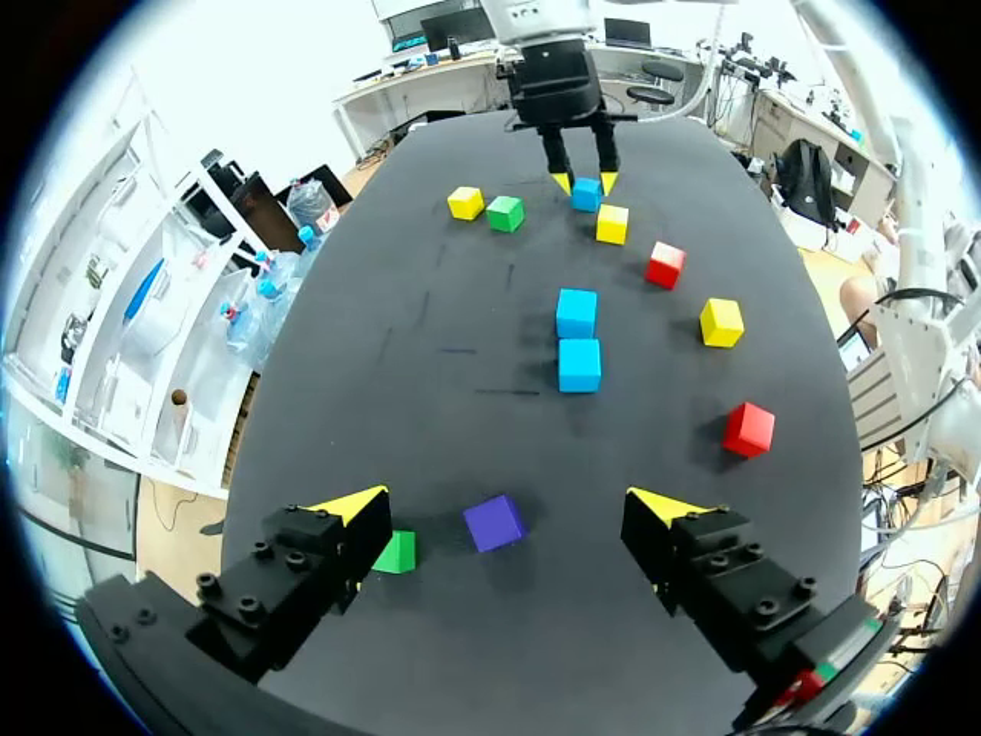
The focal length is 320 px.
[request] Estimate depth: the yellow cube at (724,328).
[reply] 21.9 cm.
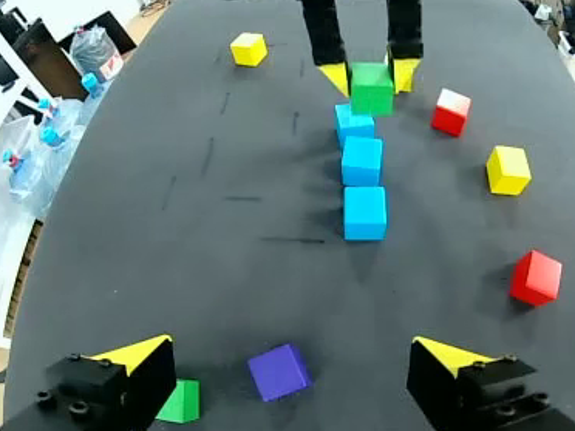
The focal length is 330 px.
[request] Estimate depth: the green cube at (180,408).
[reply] 18.6 cm.
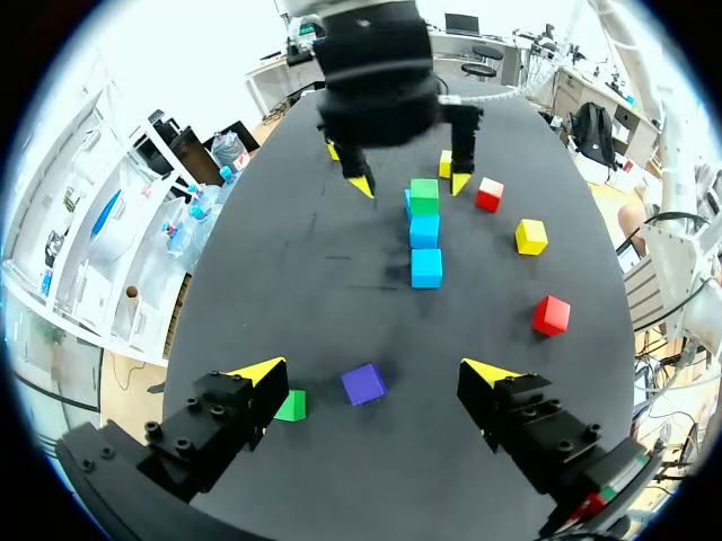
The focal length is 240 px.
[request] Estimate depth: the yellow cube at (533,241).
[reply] 21.9 cm.
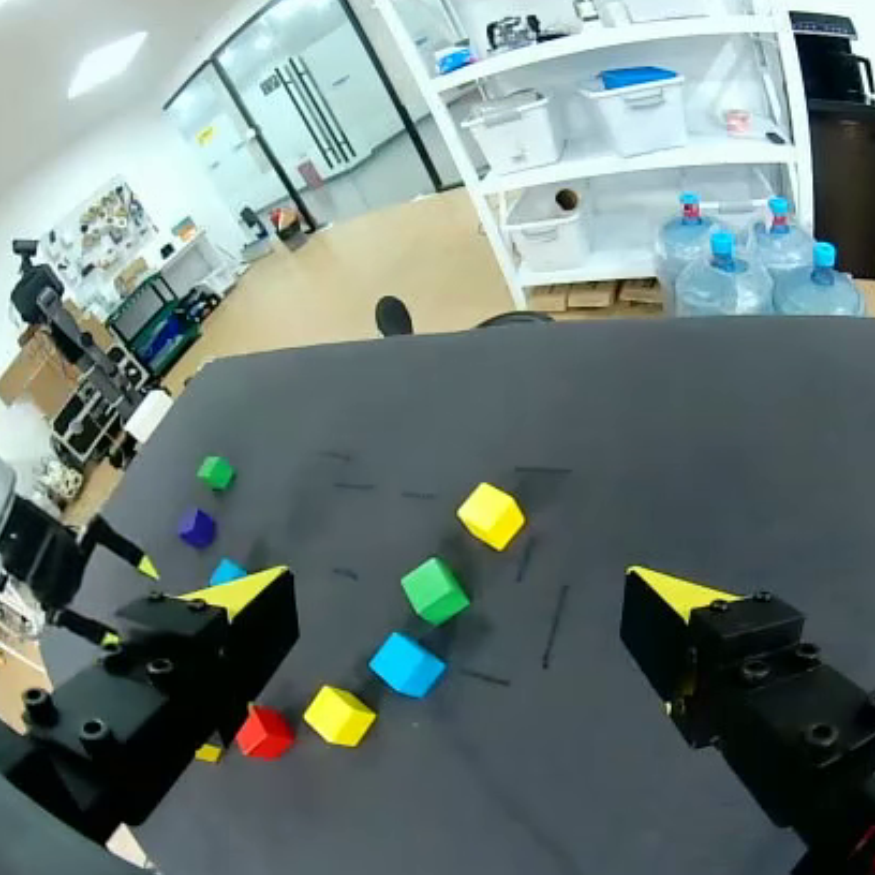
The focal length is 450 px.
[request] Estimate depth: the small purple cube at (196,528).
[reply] 42.0 cm.
